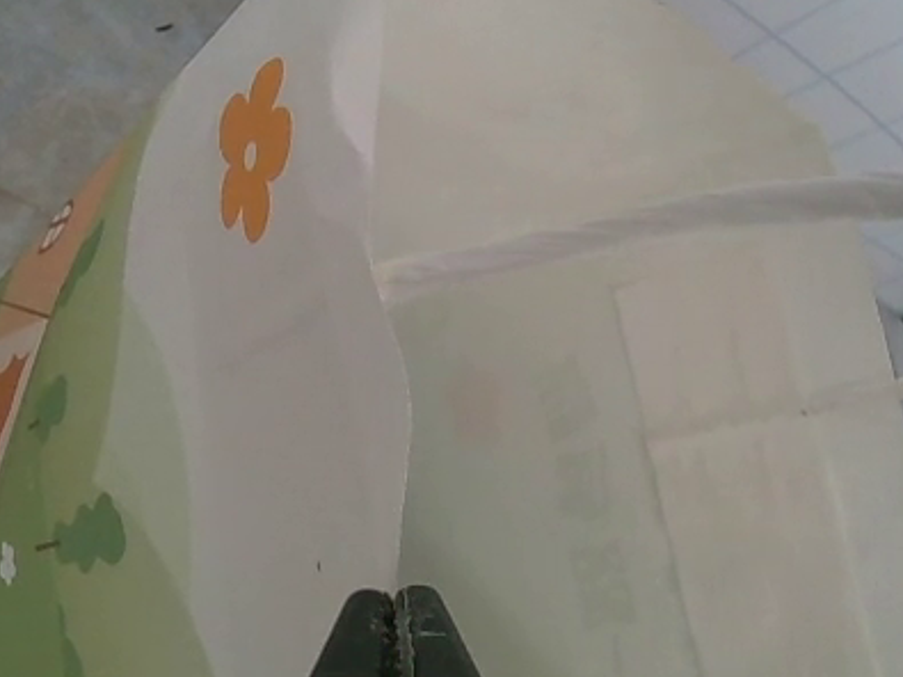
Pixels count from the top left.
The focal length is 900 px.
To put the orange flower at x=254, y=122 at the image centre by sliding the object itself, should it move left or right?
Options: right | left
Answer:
right
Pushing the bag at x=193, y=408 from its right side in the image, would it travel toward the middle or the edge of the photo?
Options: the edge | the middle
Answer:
the edge
